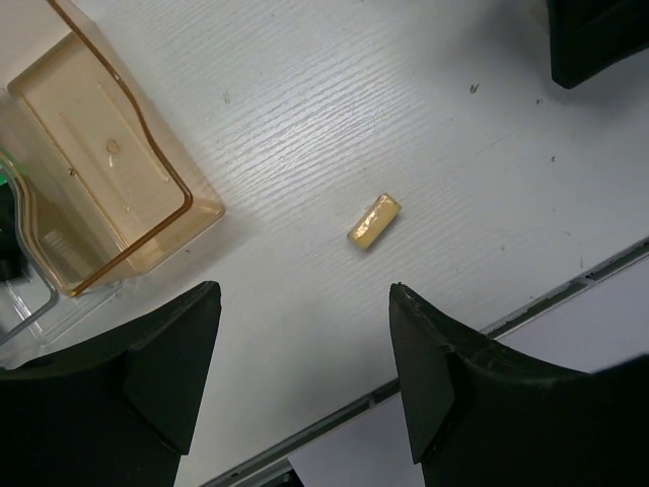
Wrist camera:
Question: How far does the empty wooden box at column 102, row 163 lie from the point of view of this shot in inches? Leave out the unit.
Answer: 10.0

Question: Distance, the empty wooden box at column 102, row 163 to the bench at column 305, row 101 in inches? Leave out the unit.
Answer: 5.3

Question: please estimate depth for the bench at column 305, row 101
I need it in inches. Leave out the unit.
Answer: 9.6

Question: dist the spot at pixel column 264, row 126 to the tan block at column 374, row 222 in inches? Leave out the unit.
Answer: 3.6

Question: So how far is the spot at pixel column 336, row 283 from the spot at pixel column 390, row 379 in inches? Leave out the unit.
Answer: 2.7

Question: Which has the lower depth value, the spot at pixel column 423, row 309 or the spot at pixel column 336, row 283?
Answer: spot at pixel column 423, row 309

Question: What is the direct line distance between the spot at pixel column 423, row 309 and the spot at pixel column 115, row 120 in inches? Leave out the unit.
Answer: 9.2

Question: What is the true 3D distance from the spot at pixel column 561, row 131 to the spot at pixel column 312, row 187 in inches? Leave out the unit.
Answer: 5.9

